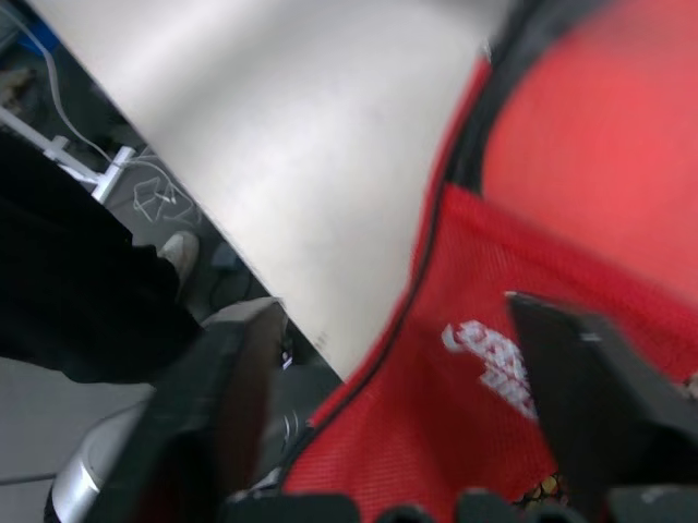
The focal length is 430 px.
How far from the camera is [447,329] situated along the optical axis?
14.1 cm

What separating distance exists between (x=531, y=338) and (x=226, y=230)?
6.07 inches

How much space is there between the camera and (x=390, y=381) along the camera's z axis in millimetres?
146

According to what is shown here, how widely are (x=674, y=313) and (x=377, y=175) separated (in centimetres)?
12.2

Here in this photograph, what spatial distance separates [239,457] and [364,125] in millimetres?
170

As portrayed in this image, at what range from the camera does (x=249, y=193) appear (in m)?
0.215

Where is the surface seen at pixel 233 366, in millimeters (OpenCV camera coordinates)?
(-18, 17, 70)

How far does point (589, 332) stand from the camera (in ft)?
0.245

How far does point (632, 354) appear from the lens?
0.230ft

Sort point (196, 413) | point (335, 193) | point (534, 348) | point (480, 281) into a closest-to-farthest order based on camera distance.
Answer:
point (196, 413) < point (534, 348) < point (480, 281) < point (335, 193)

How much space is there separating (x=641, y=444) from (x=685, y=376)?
0.177 feet

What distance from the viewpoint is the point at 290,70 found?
0.785 feet

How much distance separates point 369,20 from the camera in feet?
0.766

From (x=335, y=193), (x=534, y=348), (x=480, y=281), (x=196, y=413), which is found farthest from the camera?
(x=335, y=193)

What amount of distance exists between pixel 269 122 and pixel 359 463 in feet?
0.567

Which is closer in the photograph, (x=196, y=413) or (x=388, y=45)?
(x=196, y=413)

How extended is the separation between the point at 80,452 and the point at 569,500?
1.166ft

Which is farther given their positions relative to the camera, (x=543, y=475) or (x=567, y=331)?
(x=543, y=475)

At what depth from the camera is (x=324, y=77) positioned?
0.748 feet

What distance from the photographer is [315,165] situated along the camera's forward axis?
20.9cm

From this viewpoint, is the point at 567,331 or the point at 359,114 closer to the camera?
the point at 567,331

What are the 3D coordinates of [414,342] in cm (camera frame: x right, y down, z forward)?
(2.4, 2.8, 14.7)

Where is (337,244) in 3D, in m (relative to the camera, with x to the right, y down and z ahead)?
(-0.002, -0.007, 0.187)
